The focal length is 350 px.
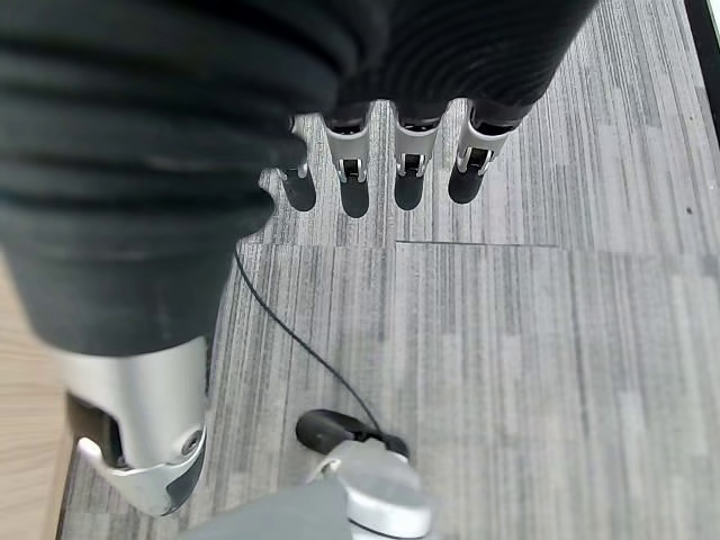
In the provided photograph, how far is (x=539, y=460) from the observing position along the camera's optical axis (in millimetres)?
579

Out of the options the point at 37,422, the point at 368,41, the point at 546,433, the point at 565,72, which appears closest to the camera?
the point at 368,41

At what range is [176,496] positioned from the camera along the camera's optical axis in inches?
4.18

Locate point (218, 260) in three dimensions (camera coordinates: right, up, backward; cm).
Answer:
(-2.2, 0.5, -6.5)

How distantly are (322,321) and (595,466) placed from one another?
50.5cm

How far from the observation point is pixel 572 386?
23.80 inches

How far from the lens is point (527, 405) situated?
600mm

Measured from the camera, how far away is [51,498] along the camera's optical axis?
0.530 m

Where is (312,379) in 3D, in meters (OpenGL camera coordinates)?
(-0.052, -0.162, -0.620)

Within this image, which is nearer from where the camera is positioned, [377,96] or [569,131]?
[377,96]

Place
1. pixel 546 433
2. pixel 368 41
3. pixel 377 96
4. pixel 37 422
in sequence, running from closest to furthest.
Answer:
1. pixel 368 41
2. pixel 377 96
3. pixel 37 422
4. pixel 546 433

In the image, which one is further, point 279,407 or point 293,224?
point 293,224

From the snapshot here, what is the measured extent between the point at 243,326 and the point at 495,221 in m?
0.513

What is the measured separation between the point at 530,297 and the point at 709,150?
0.502 m

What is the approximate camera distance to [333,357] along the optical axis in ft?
2.061

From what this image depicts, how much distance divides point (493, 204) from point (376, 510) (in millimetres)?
583

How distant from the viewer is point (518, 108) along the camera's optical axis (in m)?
0.108

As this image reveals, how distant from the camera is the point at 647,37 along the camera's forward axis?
78.0cm

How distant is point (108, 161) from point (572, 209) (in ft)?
2.627

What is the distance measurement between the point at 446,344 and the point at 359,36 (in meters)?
0.611

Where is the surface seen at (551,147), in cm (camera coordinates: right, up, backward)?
(42.0, 27.8, -71.6)

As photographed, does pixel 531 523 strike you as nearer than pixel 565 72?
Yes

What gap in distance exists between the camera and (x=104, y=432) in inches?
3.02
